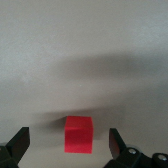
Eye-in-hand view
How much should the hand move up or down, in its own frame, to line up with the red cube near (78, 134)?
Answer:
6 mm up
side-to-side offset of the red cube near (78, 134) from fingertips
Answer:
11 mm to the right
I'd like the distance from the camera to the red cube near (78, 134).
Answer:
approx. 157 mm
